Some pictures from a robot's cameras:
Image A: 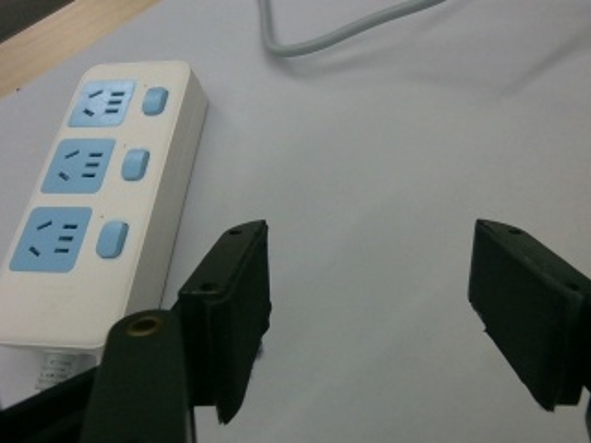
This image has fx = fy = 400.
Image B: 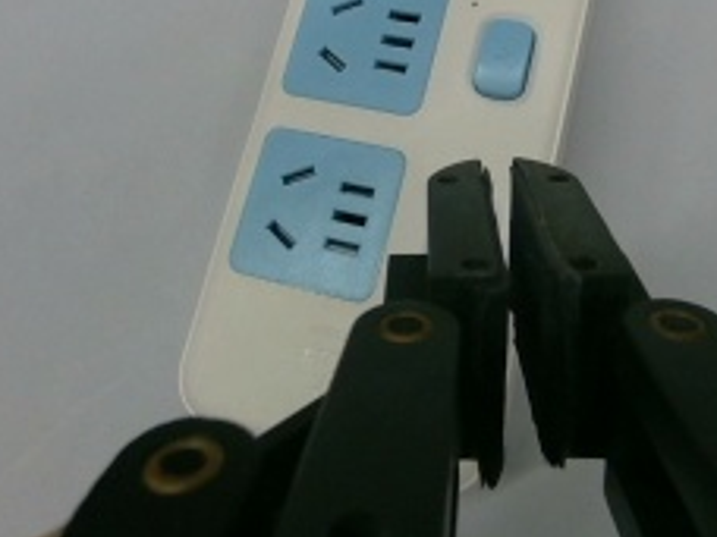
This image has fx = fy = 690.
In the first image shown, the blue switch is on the left.
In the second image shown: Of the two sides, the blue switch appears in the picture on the right.
